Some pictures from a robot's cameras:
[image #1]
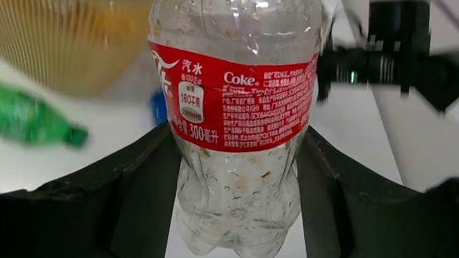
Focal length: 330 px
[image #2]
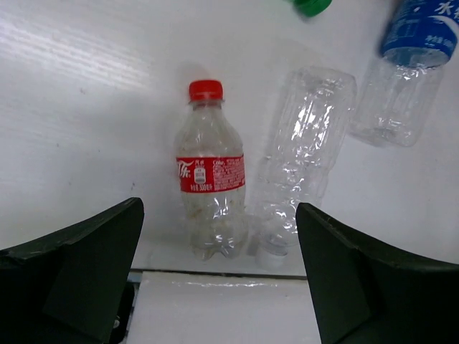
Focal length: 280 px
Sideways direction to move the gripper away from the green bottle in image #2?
left
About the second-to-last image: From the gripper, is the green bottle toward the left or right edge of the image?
left
